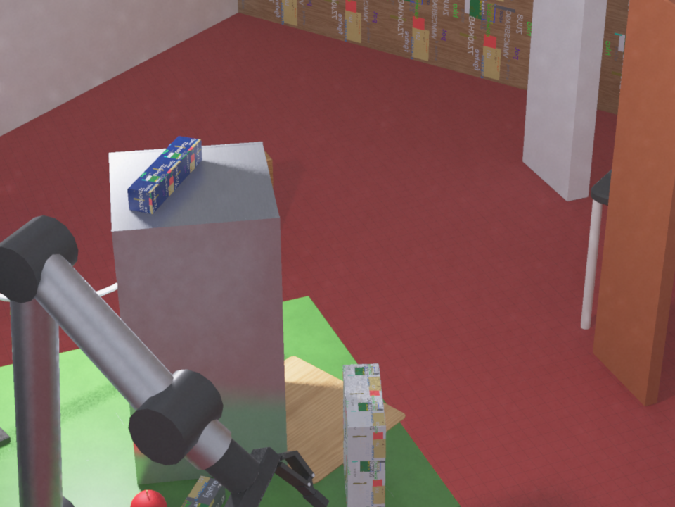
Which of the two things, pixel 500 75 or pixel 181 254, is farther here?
pixel 500 75

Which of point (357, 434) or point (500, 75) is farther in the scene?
point (500, 75)

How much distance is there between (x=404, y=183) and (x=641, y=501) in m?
1.737

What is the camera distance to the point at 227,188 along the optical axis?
7.652ft

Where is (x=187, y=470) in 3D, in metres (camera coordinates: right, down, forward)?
(-0.256, 0.368, 2.481)

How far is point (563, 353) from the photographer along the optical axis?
420.4 cm

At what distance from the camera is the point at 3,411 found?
8.728 feet

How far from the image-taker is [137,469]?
2.464 m

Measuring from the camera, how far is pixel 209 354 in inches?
93.07

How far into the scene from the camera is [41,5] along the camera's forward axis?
5376 mm

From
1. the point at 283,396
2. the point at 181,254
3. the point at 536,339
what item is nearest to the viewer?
the point at 181,254

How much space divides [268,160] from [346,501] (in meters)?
2.260

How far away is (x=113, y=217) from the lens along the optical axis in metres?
2.256

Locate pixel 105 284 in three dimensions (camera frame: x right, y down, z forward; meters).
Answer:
(-0.723, 0.095, 4.532)

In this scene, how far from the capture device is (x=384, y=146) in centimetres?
531.1

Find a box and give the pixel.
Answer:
[164,174]

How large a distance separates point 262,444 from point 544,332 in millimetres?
1965

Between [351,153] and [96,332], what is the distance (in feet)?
11.268
